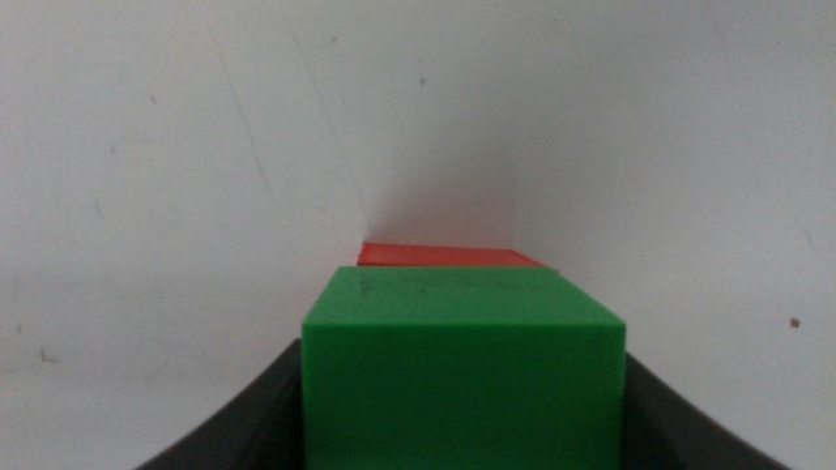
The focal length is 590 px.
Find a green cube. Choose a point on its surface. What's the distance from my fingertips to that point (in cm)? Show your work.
Where the fingertips would meet: at (451, 391), depth: about 11.9 cm
Green cube: at (463, 358), depth: about 9.5 cm
Forward = object depth - fingertip depth = 9.5 - 11.9 = -2.4 cm
Right of the fingertips: about 0.1 cm
Down from the fingertips: about -1.1 cm
Straight-line distance = sqrt(forward^2 + right^2 + down^2) = sqrt((-2.4)^2 + 0.1^2 + (-1.1)^2) = 2.6 cm
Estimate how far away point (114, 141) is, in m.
0.174
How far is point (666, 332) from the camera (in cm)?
19.3
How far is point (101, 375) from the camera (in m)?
0.182
